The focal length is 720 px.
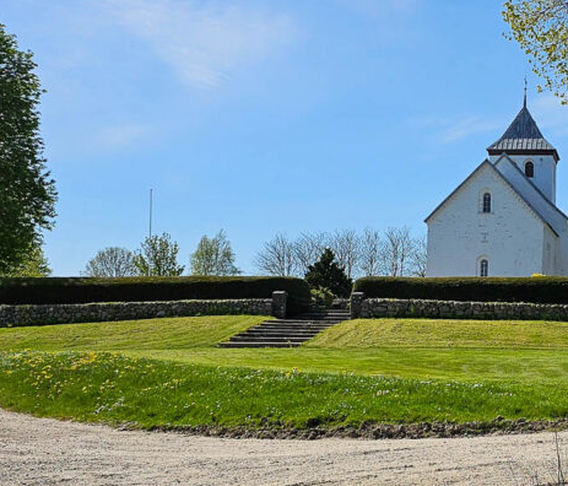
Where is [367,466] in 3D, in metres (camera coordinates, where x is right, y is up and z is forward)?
(0.89, -2.39, 7.53)

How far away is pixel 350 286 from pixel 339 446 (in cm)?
4277

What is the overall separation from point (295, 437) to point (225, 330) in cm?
1875

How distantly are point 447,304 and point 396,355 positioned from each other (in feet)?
37.5

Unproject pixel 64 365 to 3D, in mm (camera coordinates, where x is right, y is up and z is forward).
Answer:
(-5004, -2818, 17023)

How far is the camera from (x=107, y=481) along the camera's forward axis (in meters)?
7.67

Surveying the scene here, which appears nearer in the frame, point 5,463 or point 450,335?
point 5,463

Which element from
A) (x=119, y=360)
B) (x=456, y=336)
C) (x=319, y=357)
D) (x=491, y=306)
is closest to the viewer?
(x=119, y=360)

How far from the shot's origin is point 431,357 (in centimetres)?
2047

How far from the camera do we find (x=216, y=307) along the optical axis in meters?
34.4

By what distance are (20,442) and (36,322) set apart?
27.1 m

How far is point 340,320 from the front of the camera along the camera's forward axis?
32361 mm

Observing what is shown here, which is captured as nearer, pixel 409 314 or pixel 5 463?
pixel 5 463

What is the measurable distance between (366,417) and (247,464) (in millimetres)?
2992

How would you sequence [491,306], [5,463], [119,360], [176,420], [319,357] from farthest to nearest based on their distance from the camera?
[491,306], [319,357], [119,360], [176,420], [5,463]

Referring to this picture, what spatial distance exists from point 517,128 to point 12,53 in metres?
40.0

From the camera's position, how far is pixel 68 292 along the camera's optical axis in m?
38.4

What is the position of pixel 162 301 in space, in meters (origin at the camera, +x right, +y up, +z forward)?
(-6.03, -2.95, 36.82)

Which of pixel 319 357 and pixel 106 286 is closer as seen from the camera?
pixel 319 357

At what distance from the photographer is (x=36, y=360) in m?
18.4

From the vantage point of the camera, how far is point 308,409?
11.4 m

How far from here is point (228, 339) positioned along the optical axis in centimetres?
2746

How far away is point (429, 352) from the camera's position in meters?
21.8
